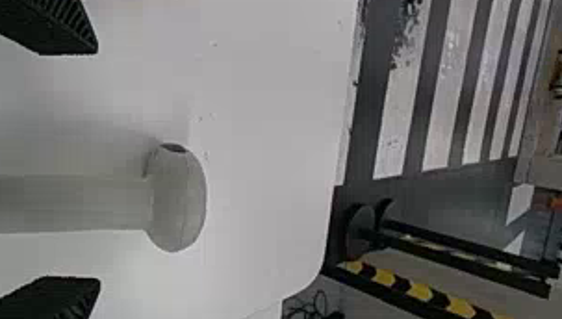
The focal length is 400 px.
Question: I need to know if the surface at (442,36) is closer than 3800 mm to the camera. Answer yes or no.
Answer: yes

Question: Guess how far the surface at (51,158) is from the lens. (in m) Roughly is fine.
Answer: 0.24 m

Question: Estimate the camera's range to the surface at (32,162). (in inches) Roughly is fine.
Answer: 9 in

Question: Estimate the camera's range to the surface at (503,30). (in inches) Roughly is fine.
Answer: 151 in

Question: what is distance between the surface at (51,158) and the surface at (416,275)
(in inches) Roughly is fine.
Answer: 87 in

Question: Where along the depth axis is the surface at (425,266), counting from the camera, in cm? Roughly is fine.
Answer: 229 cm

